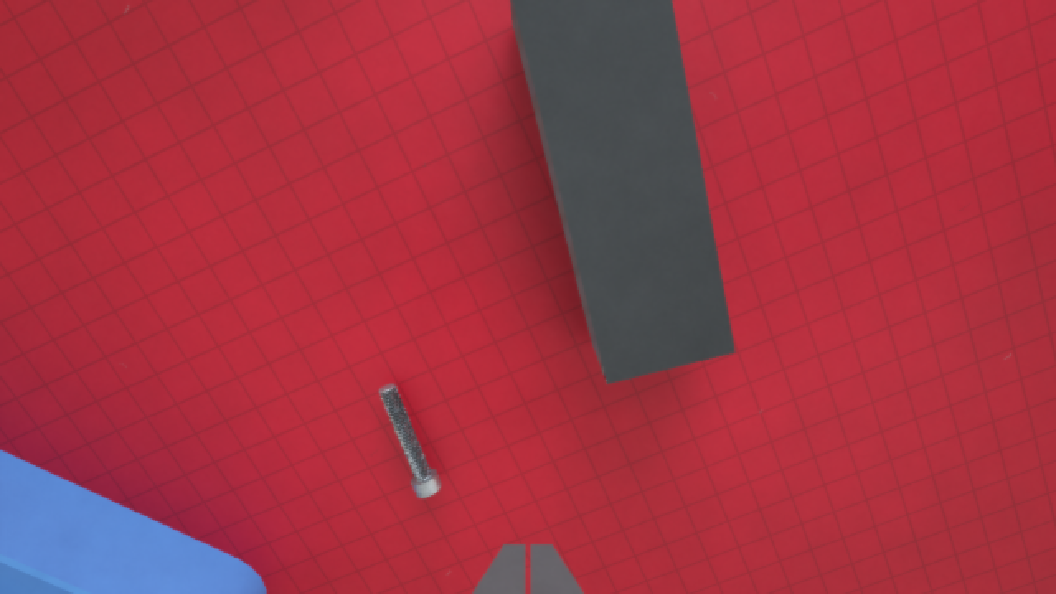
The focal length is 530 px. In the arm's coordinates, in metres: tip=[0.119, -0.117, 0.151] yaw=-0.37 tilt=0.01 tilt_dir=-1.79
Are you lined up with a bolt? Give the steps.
Bolt: pixel (411, 444)
Where the gripper would land: (527, 404)
Error right in the image ≈ -0.039 m
Error up in the image ≈ -0.011 m
Image right, in the arm's axes = (cos(yaw), sin(yaw)) = (cos(-0.37), sin(-0.37)) = (0.932, -0.362)
Image up, in the arm's axes = (-sin(yaw), cos(yaw)) = (0.362, 0.932)
Move = error right × image right + error up × image up = -0.039 × (0.932, -0.362) + (-0.011) × (0.362, 0.932) = (-0.040, 0.004) m
New position = tip + move = (0.119, -0.117) + (-0.040, 0.004) = (0.079, -0.113) m
Length of the move = √((-0.040)² + 0.004²) = 0.040 m
Lined up (within 0.02 m)? 0.040 ≥ 0.02, so no
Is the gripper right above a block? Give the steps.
Block: pixel (627, 179)
Where the gripper would land: (527, 404)
Error right in the image ≈ 0.024 m
Error up in the image ≈ 0.076 m
Image right, in the arm's axes = (cos(yaw), sin(yaw)) = (cos(-0.37), sin(-0.37)) = (0.932, -0.362)
Image up, in the arm's axes = (-sin(yaw), cos(yaw)) = (0.362, 0.932)
Move = error right × image right + error up × image up = 0.024 × (0.932, -0.362) + 0.076 × (0.362, 0.932) = (0.050, 0.062) m
New position = tip + move = (0.119, -0.117) + (0.050, 0.062) = (0.169, -0.055) m
Length of the move = √(0.050² + 0.062²) = 0.080 m
Lined up (within 0.02 m)? 0.080 ≥ 0.02, so no
